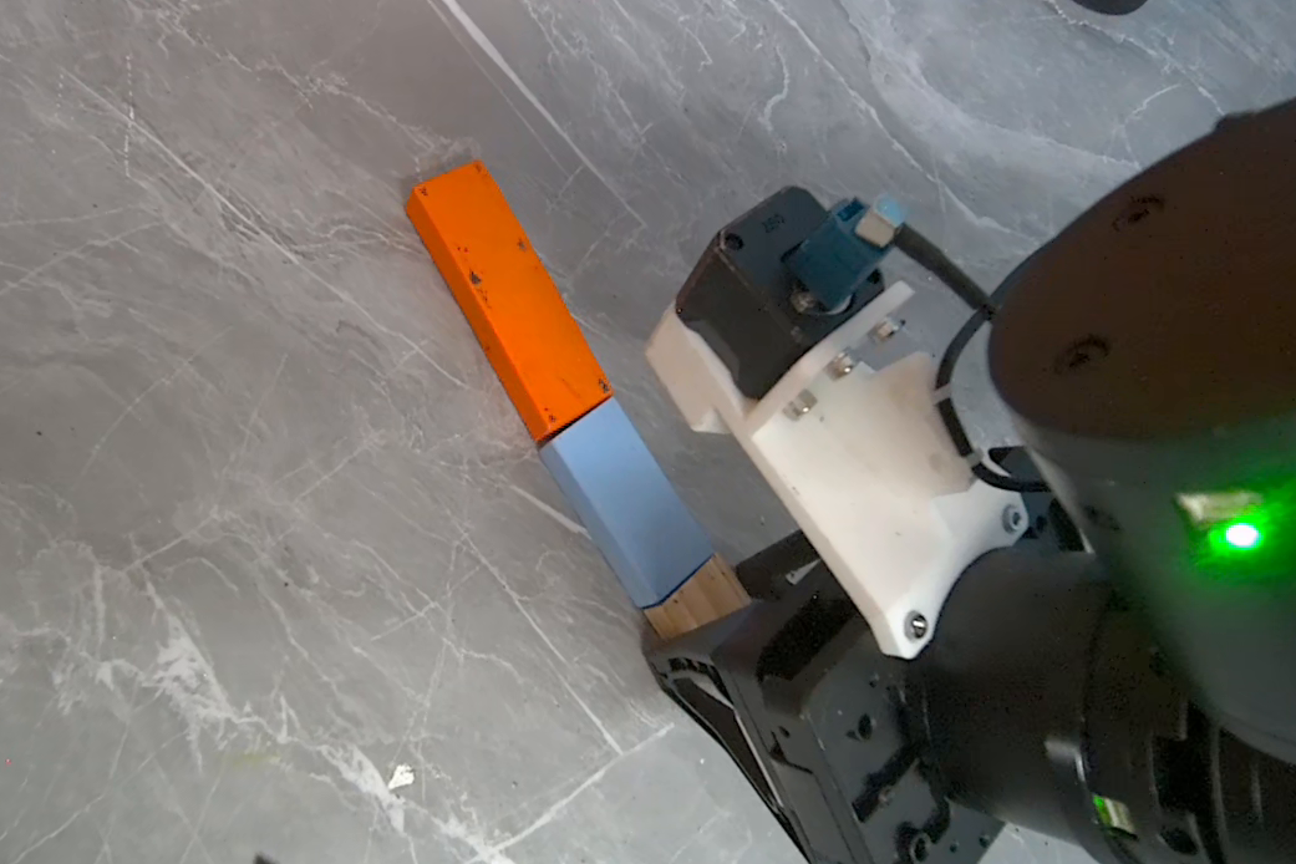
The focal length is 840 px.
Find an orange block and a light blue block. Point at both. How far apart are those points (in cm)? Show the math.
Orange block: at (539, 350), depth ≈ 27.8 cm
Light blue block: at (646, 532), depth ≈ 27.5 cm
Offset across the image ≈ 6.6 cm
Depth offset = 27.8 - 27.5 = 0.3 cm
Total distance = √(offset across the image² + depth offset²) = √(6.6² + 0.3²) = 6.6 cm
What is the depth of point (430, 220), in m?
0.280
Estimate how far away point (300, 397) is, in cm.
26.2
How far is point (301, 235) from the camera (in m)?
0.274
